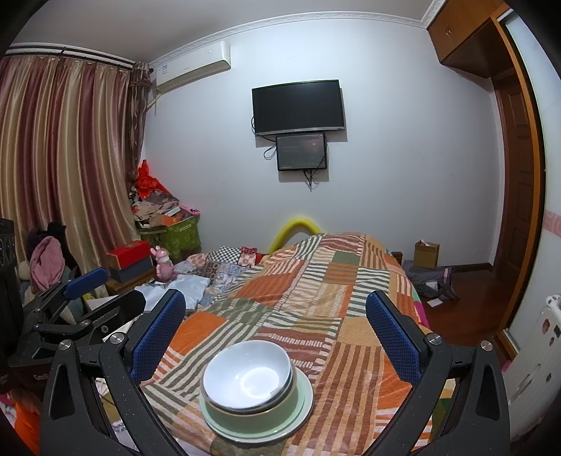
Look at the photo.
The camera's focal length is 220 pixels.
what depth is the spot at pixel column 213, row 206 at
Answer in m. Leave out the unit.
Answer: 2.00
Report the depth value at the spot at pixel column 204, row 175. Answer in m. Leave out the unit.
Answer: 1.93
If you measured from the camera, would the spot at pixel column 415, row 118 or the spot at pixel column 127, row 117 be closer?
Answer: spot at pixel column 415, row 118
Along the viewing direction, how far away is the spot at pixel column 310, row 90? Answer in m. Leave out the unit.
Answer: 1.43
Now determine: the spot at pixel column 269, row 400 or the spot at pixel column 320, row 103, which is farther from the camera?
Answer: spot at pixel column 320, row 103
